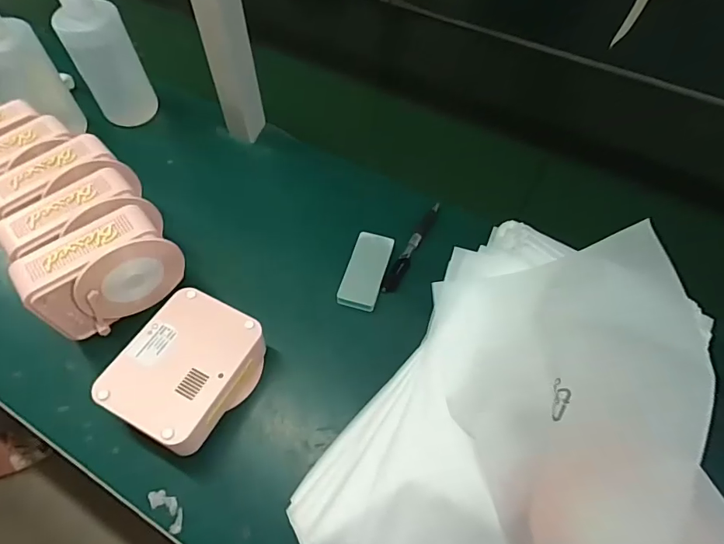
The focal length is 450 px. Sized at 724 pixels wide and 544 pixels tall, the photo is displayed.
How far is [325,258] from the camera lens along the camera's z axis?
0.61m

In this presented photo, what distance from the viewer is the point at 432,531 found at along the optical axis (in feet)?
1.12

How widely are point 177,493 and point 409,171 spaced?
526 mm

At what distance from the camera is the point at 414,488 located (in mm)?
348

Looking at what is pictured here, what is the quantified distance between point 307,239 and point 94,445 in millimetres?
335

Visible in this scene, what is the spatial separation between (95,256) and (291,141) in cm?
30.4

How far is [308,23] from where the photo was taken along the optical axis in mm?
823

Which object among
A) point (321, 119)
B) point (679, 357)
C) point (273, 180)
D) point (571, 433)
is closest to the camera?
point (679, 357)

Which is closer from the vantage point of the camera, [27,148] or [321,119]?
[27,148]

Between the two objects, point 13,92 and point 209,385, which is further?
point 13,92

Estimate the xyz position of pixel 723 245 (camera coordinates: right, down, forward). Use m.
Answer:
(0.312, -0.022, 0.390)

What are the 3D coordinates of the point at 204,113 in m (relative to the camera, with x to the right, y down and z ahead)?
(-0.229, -0.231, 0.657)

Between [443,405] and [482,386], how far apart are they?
36mm

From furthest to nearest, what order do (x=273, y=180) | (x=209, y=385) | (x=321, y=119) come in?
(x=321, y=119), (x=273, y=180), (x=209, y=385)

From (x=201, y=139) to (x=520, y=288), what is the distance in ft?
1.56

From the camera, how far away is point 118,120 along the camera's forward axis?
61.6 cm

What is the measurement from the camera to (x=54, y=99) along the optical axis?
582 mm

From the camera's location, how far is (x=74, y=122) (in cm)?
61.0

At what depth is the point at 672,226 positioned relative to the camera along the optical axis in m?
0.52

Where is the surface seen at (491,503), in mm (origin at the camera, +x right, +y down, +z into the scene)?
(98, 174, 340)

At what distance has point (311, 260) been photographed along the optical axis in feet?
2.02

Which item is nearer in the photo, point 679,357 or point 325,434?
point 679,357

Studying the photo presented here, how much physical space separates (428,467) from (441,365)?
3.40 inches
